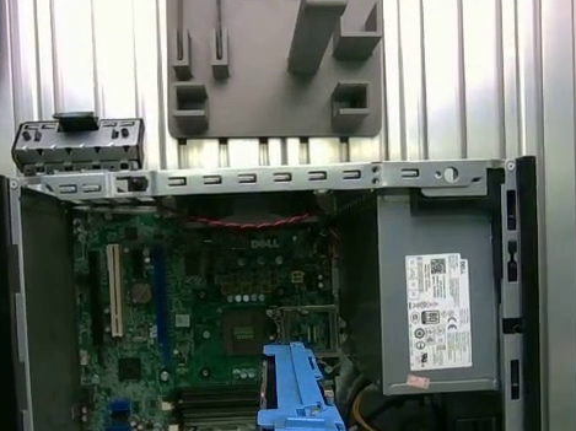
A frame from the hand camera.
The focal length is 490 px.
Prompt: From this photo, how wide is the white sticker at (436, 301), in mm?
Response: 42

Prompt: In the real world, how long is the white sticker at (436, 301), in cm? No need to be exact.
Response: 8

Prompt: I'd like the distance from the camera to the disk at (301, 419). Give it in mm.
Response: 135

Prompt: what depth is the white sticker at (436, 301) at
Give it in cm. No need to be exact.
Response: 33

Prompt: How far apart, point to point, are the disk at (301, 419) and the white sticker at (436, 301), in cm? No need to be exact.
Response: 22

